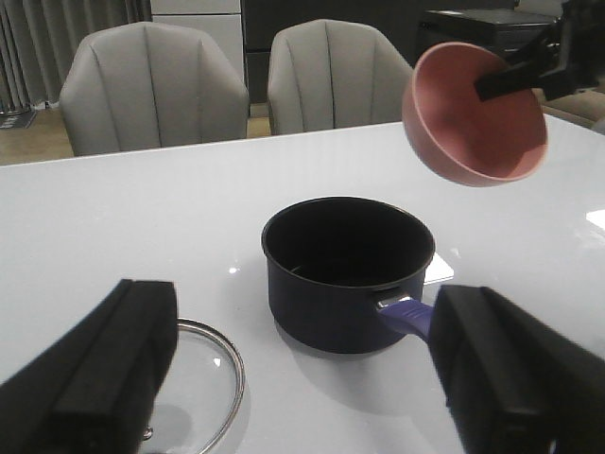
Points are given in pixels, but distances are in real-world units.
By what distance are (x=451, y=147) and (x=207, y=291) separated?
30.2 cm

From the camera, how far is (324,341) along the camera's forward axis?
430mm

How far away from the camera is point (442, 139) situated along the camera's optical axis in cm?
44.3

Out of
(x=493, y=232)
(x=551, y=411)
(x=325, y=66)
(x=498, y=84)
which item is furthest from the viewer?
(x=325, y=66)

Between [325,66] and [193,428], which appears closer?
[193,428]

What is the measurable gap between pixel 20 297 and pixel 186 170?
354 mm

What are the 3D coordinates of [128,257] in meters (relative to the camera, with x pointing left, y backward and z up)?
(0.219, -0.582, -0.064)

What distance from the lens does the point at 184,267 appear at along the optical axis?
56.4 centimetres

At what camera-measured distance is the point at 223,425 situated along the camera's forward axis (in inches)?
14.52

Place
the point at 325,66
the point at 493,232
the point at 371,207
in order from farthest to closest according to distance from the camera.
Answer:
the point at 325,66 > the point at 493,232 > the point at 371,207

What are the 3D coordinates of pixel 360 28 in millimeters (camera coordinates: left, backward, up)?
(-174, -1412, 537)

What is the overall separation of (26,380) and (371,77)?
143.5 cm

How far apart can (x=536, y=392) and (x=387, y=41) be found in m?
1.442

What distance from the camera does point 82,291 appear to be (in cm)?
52.2

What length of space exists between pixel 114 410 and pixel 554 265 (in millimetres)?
590

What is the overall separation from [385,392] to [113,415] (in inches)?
14.39

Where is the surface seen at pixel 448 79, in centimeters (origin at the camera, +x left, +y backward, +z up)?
(-13.7, -43.9, 11.9)

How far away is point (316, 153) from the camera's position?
882 mm

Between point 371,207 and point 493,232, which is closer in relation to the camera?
point 371,207

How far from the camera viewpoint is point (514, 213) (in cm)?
67.8

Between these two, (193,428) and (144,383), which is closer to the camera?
(144,383)

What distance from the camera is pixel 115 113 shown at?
126.2cm

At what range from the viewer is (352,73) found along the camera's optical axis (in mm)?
1422
